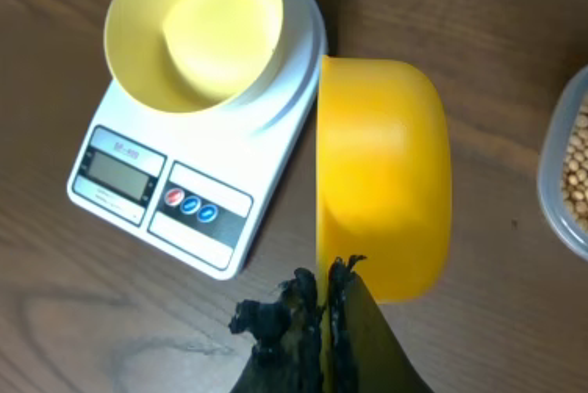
> How wide does the hand have to open to take the yellow scoop at 383,158?
31 millimetres
> What's the span of the yellow scoop at 383,158 along its longest direction?
58 millimetres
> Tell which is farther away: the display or the yellow scoop at 383,158.
the display
> What is the distance between the camera and the white scale?
361 millimetres
